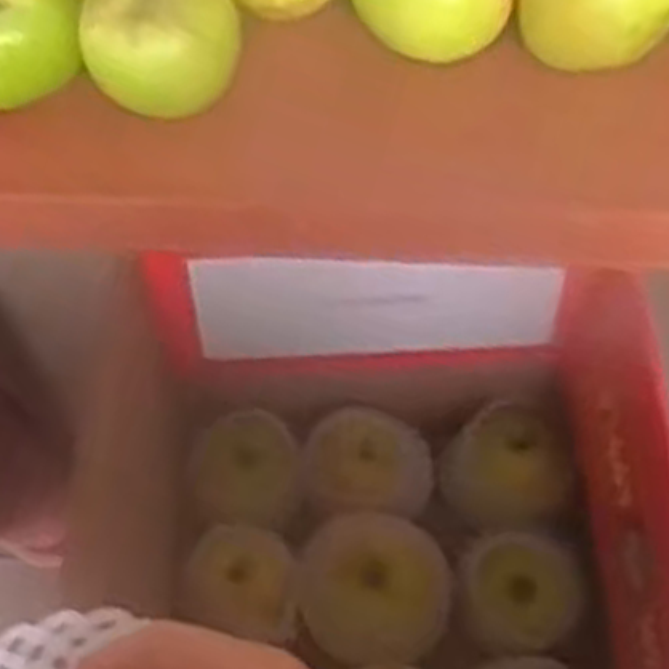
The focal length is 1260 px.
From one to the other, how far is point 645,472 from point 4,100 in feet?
1.154

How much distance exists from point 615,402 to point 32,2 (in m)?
0.366

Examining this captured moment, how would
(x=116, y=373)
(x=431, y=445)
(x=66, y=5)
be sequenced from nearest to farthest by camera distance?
(x=66, y=5) < (x=116, y=373) < (x=431, y=445)

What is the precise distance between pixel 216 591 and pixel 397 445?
0.147m

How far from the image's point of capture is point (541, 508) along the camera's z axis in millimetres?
801

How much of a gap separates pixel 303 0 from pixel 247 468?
387mm

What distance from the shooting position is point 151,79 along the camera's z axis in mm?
462

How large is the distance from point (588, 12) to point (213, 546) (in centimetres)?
42.9

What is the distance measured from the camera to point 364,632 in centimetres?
74.5

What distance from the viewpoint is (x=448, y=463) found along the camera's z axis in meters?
0.812

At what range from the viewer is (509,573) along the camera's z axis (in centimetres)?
75.9

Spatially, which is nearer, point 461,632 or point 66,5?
point 66,5

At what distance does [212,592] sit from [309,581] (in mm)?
63

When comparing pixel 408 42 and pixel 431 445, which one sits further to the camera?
pixel 431 445

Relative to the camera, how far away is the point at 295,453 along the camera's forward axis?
816mm

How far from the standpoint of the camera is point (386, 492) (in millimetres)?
813

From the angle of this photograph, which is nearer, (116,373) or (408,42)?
(408,42)

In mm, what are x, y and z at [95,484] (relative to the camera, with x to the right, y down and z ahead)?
(-136, 85, 712)

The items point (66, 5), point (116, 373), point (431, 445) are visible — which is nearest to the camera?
point (66, 5)

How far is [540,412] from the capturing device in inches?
31.51

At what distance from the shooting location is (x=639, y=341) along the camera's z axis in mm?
628

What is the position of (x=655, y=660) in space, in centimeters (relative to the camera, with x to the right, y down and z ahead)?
(15.2, 15.4, 61.5)

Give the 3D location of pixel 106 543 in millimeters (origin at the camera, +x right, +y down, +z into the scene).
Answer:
(-130, 119, 718)
